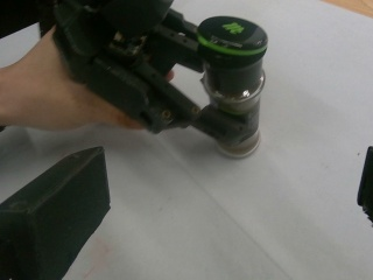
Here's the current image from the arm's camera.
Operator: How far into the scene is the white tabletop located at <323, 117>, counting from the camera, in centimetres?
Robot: Approx. 22.8 centimetres.
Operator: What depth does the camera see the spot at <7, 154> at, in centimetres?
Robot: Approx. 27.5 centimetres.
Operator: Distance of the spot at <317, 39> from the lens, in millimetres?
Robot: Approx. 290 millimetres.
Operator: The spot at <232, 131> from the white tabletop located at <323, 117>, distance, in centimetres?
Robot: Approx. 11.2 centimetres.
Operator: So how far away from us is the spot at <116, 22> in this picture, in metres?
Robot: Approx. 0.133 metres.
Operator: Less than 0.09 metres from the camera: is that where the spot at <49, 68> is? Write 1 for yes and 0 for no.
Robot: 0
